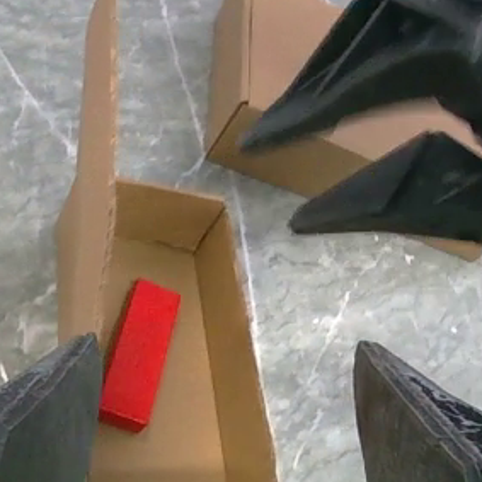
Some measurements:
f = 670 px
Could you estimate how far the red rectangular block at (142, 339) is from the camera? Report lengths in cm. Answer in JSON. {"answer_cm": 36.5}
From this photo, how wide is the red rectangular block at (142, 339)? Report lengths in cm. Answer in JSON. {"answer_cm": 3.0}
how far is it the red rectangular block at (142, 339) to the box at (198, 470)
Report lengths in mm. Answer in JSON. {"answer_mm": 77}
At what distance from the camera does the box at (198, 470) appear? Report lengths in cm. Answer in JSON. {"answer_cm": 35.7}
